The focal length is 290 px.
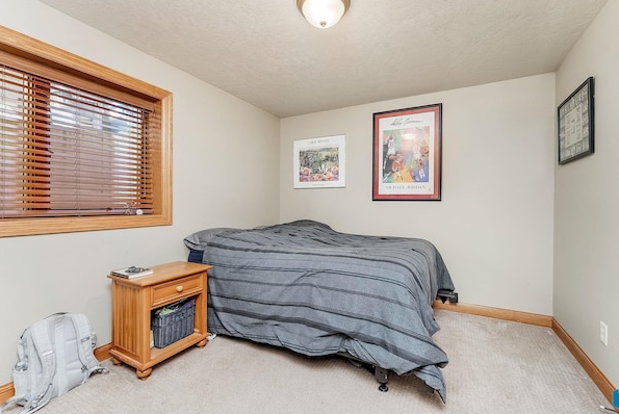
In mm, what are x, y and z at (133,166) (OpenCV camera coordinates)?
(-1439, -327, 2377)

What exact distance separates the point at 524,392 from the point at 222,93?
3416mm

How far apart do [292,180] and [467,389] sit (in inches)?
114

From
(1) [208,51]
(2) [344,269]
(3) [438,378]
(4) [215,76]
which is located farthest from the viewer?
(4) [215,76]

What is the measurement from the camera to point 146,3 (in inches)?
68.7

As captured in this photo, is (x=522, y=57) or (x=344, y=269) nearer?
(x=344, y=269)

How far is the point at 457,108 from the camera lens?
2.94 metres

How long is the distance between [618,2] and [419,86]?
57.6 inches

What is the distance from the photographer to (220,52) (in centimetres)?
227

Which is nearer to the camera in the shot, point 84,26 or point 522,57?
point 84,26

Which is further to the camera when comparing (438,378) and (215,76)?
(215,76)

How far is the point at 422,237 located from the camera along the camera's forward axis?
311cm

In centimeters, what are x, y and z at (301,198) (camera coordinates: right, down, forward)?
(-11, -12, 384)

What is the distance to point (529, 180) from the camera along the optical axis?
8.69 feet

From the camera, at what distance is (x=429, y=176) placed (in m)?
3.05

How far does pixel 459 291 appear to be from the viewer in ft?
9.61

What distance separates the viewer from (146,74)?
231cm

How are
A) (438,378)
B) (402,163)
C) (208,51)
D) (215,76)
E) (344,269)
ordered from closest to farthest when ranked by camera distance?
(438,378), (344,269), (208,51), (215,76), (402,163)

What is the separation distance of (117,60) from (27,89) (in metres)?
0.58

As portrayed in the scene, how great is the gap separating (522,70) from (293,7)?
83.7 inches

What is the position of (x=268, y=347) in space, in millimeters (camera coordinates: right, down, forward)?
(-303, 1062, 2153)

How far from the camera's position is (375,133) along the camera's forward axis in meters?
3.33

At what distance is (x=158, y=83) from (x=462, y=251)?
322 centimetres
